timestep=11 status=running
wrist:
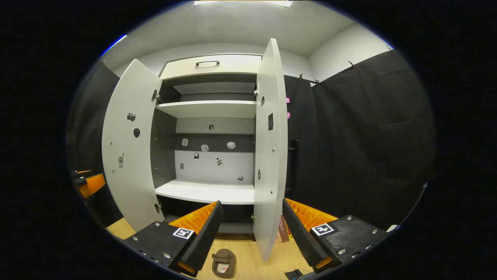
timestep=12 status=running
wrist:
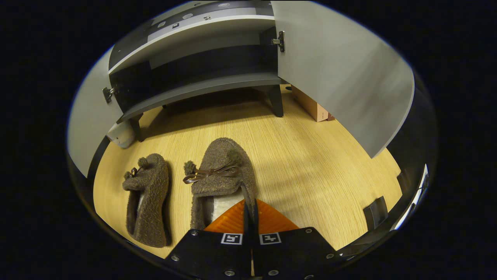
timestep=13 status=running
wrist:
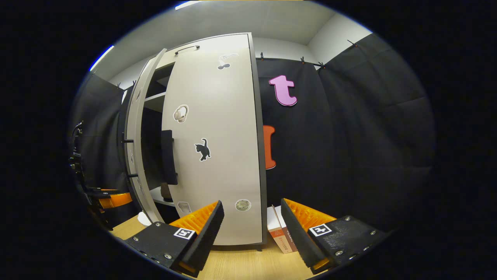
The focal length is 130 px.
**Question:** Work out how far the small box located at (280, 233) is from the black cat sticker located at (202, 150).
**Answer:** Estimated: 0.399 m.

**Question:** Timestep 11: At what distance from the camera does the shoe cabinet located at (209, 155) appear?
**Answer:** Maybe 0.800 m.

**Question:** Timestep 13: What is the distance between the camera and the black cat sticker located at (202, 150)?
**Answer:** 0.296 m from the camera.

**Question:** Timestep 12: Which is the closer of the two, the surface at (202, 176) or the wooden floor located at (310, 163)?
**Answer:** the surface at (202, 176)

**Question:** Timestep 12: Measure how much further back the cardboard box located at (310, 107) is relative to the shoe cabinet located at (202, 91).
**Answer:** I'd say 0.096 m.

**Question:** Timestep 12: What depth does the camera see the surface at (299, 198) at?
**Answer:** It's 0.179 m away.

